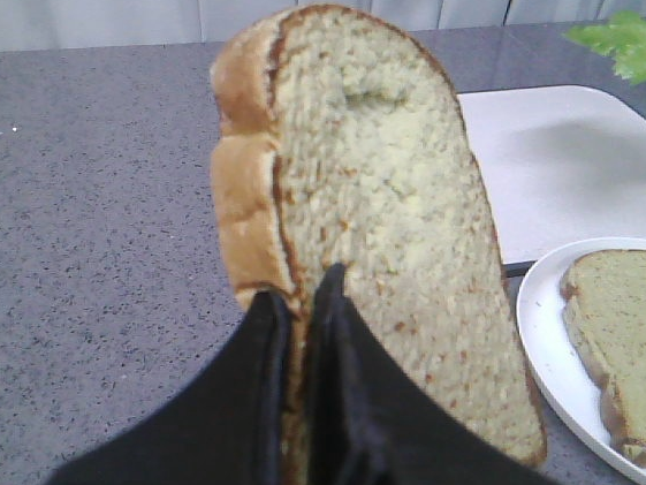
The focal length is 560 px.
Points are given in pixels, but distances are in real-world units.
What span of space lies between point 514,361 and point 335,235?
0.082 metres

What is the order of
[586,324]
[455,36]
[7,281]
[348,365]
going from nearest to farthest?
[348,365], [586,324], [7,281], [455,36]

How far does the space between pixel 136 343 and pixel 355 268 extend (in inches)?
9.13

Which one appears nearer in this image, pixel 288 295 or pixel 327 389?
pixel 327 389

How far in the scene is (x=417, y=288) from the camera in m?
0.154

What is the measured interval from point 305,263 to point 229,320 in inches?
9.15

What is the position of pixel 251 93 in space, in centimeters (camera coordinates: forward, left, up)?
(12.6, 1.6, 3.4)

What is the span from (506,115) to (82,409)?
1.438ft

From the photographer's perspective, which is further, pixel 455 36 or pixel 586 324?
pixel 455 36

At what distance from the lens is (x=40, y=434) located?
288 mm

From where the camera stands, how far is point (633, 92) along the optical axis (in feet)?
1.969

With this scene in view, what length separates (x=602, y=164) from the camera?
0.483 m

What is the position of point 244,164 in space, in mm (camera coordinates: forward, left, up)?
(125, 17, 17)

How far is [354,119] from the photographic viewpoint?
0.148 m

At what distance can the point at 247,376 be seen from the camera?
0.280 feet

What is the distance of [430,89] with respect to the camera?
0.171m

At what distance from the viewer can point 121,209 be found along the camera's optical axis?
0.422 meters

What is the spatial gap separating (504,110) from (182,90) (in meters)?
0.324

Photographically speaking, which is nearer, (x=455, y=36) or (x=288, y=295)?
(x=288, y=295)

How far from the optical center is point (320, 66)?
140 mm

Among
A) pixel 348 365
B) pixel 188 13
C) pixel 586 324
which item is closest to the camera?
pixel 348 365

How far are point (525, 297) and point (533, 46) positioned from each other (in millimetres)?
457

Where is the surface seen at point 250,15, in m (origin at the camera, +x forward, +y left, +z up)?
(0.652, 0.086, 0.268)
